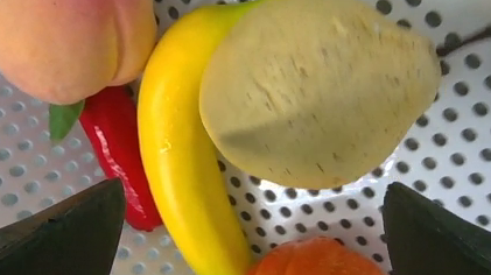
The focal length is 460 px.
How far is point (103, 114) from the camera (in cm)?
23.5
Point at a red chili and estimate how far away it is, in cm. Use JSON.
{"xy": [118, 150], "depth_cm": 23.6}
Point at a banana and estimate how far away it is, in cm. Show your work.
Pixel: (176, 162)
Edges: (189, 265), (203, 7)
Span in the image = √((203 − 189)² + (265 − 7)²) = 258 px
True span ≈ 12.7 cm
Distance = focal length × true span / span in the image = 460 × 12.7 / 258 = 22.6 cm
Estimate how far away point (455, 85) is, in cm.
19.4
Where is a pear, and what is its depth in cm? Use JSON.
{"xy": [316, 92], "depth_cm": 14.7}
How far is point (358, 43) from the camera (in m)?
0.14
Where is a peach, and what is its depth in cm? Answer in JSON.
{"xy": [60, 11], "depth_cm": 17.2}
